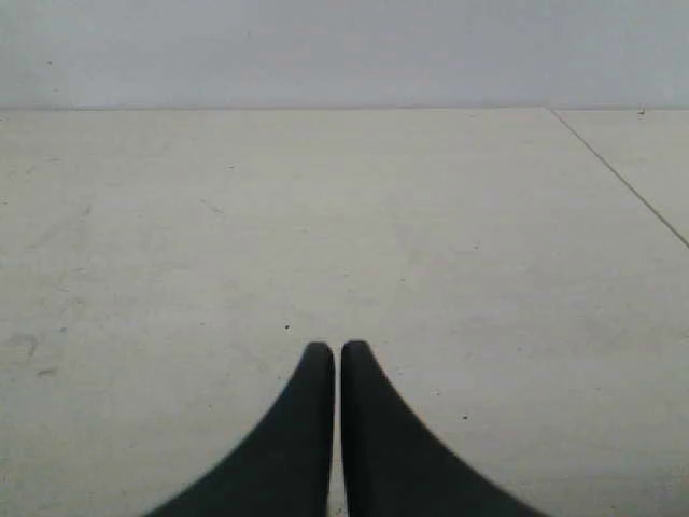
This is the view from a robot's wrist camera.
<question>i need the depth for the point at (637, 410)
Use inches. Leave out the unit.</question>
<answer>12.8</answer>
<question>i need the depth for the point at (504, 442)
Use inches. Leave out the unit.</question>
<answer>12.0</answer>
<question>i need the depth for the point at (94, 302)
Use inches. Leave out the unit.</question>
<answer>15.3</answer>
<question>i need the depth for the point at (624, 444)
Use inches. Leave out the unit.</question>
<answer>12.1</answer>
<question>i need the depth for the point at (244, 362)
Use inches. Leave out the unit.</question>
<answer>13.7</answer>
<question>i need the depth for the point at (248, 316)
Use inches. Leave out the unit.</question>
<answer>15.0</answer>
